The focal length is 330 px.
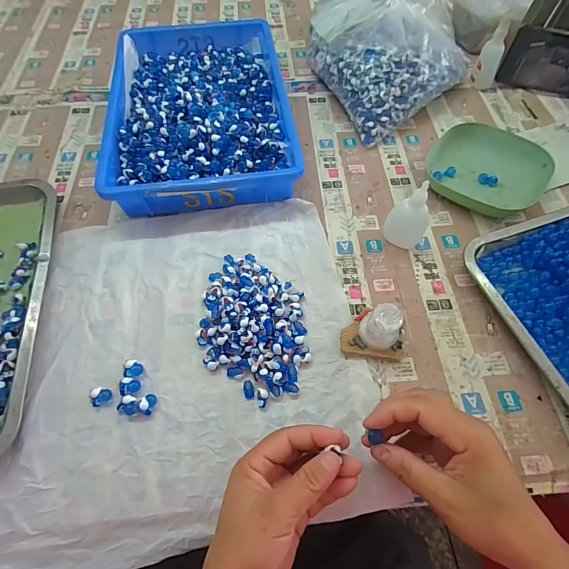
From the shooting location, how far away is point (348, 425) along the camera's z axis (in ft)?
1.027

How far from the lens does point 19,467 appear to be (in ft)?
0.955

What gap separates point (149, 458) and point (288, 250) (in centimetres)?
26.0

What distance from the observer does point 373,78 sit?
0.467 m

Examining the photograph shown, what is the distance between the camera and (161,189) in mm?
383

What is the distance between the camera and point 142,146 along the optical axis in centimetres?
42.9

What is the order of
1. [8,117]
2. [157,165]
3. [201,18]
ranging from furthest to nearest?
[201,18]
[8,117]
[157,165]

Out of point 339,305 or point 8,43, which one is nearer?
point 339,305

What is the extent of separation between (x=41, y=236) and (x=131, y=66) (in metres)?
0.326

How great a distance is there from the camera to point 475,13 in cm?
56.5

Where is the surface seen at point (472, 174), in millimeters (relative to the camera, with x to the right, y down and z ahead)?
(262, -153, 463)

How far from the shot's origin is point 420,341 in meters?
0.355

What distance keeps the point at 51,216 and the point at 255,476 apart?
397 mm

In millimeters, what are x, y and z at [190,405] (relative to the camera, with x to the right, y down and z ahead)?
(-92, 118, 323)

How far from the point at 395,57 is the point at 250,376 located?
1.529ft

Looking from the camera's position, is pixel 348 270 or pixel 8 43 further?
pixel 8 43

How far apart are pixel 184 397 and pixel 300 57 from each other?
2.011ft

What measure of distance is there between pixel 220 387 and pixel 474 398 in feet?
0.817

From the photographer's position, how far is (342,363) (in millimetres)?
342

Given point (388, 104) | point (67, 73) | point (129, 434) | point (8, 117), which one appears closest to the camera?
point (129, 434)

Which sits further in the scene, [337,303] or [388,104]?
[388,104]

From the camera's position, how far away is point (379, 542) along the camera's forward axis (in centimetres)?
34.5

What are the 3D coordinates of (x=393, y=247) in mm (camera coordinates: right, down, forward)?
(135, -45, 411)
